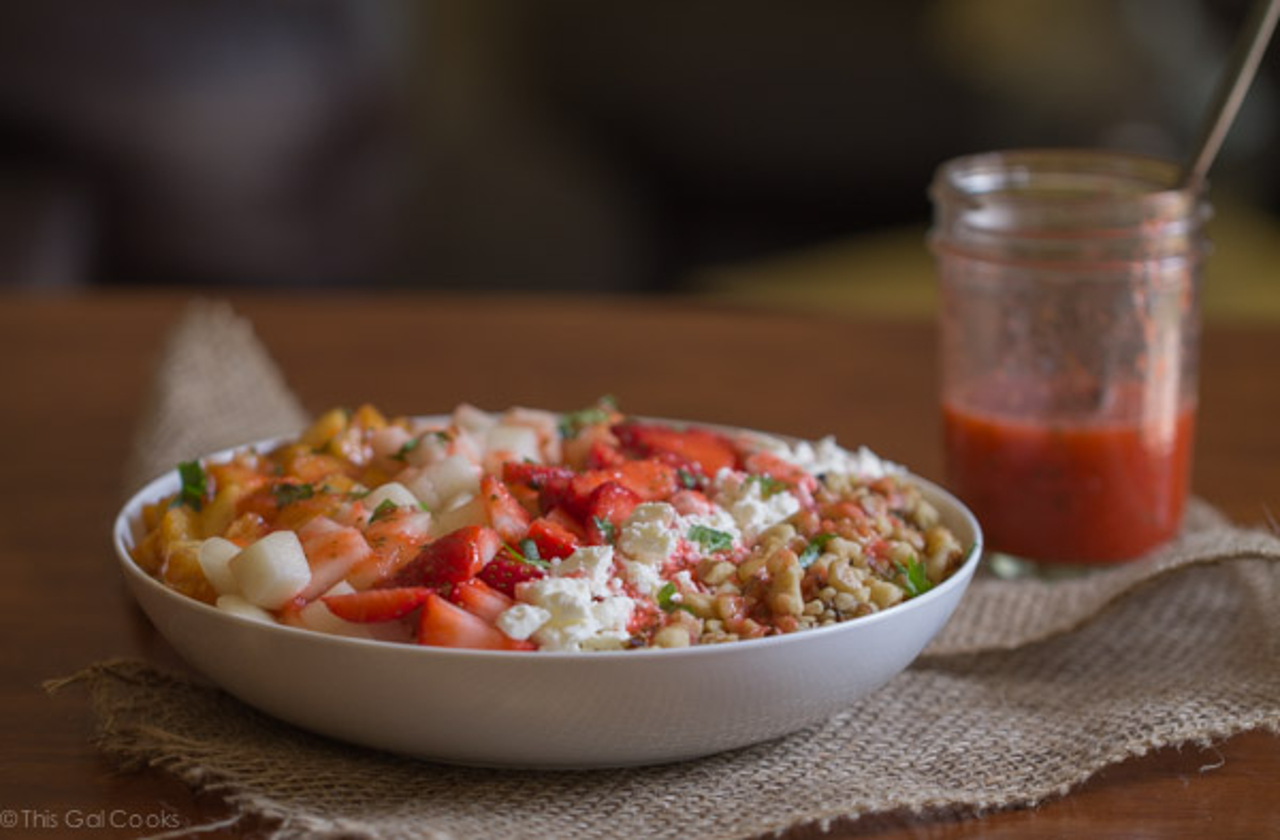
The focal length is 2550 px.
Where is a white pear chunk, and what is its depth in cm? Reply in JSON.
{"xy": [272, 570], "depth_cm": 61.6}
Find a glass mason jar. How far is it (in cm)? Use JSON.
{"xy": [1067, 346], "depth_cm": 78.9}
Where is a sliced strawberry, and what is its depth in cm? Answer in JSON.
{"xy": [679, 444], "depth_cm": 71.0}
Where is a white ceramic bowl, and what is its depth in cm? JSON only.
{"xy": [545, 685], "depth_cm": 59.0}
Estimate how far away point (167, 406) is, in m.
0.86
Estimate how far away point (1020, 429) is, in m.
0.79
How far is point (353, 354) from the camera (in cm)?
104.8
